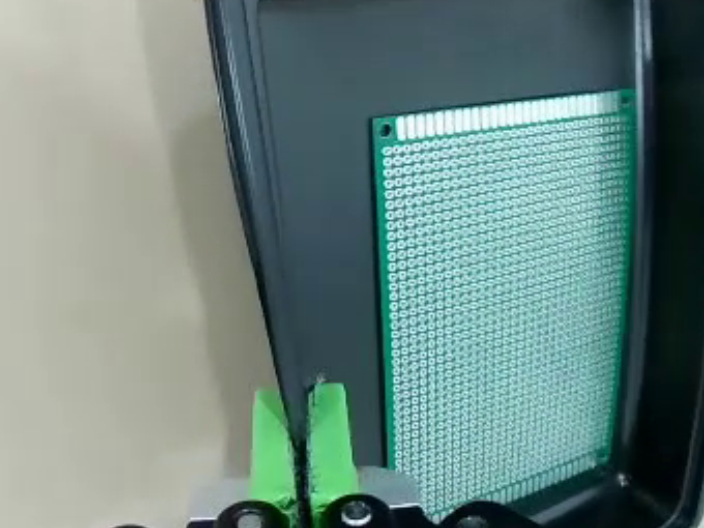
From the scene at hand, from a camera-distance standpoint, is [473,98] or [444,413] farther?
[444,413]

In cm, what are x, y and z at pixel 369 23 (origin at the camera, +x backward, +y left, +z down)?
(-14.3, -0.4, -4.7)

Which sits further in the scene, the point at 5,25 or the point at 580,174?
the point at 580,174

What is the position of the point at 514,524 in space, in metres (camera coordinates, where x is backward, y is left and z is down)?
(-0.101, -0.023, 0.037)

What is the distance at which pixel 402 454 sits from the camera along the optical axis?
180mm

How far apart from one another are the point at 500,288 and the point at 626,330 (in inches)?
1.94

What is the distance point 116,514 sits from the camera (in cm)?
17.7

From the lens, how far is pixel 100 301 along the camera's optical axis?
0.160 metres

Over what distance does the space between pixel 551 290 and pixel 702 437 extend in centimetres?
6.9

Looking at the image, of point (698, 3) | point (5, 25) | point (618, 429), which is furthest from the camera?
point (618, 429)

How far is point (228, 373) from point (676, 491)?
0.136 m

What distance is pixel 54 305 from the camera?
15.7 cm

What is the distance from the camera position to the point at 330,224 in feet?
0.497

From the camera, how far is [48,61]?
0.462ft

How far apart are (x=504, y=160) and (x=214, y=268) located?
0.226ft

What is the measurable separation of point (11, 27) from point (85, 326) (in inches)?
2.65

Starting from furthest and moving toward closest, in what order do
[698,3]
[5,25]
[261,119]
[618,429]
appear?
[618,429] → [698,3] → [5,25] → [261,119]

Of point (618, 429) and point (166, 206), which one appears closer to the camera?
point (166, 206)

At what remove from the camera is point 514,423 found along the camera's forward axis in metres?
0.189

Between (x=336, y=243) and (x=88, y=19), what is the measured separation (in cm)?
6.9

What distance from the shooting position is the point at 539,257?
174 mm

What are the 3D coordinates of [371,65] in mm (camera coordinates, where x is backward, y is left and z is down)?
(-145, -4, -39)

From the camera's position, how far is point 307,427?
13.2 centimetres
